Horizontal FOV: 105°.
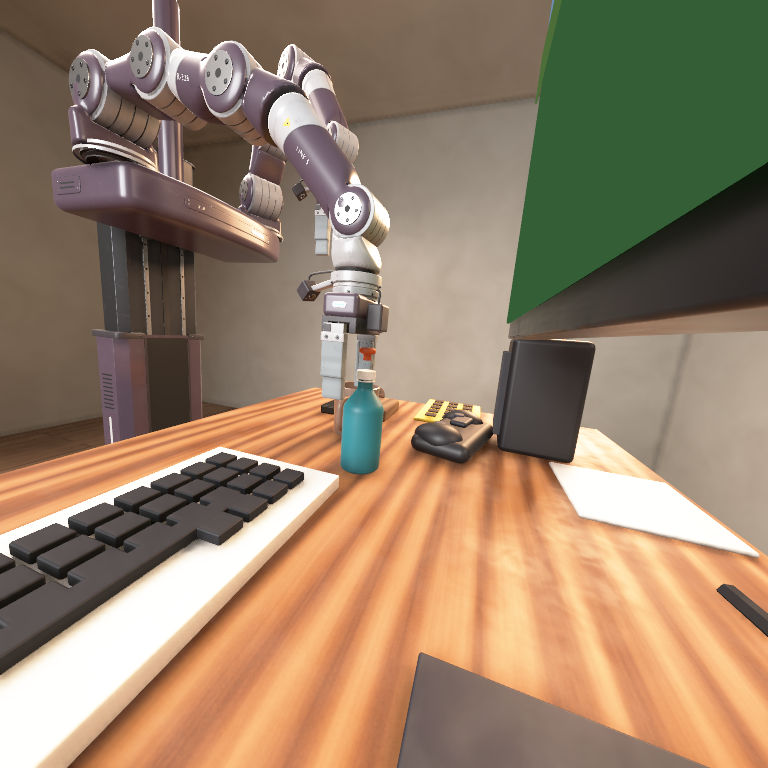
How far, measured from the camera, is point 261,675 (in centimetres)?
17.3

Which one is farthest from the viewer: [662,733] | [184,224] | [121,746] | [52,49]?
[52,49]

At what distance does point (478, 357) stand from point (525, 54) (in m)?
1.905

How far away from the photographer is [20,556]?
214 millimetres

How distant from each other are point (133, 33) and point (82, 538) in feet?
10.359

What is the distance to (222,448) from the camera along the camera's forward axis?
43.4 centimetres

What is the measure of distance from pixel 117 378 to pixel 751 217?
101.9 cm

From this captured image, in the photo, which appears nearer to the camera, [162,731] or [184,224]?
[162,731]

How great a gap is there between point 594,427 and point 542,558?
8.032 ft

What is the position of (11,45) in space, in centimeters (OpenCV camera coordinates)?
(-247.7, -225.1, 194.4)

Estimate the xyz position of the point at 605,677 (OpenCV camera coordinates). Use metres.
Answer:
(0.141, 0.187, 0.187)

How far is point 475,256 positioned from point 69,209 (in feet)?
7.609

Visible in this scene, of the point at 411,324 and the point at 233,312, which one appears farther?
the point at 233,312

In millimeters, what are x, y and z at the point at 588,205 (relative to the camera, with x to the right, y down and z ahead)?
(71, -62, 102)

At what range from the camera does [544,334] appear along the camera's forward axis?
18.5 cm

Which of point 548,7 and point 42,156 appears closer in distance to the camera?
point 548,7

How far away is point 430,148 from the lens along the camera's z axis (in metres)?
2.334

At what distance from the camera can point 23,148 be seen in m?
2.048

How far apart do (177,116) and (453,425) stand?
2.380 ft

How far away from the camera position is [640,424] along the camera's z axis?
215.1cm

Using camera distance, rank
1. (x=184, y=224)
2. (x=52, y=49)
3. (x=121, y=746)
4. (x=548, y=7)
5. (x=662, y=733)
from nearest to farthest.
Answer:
(x=121, y=746), (x=662, y=733), (x=184, y=224), (x=548, y=7), (x=52, y=49)

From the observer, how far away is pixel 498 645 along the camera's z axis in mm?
201

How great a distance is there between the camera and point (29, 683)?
14.6cm
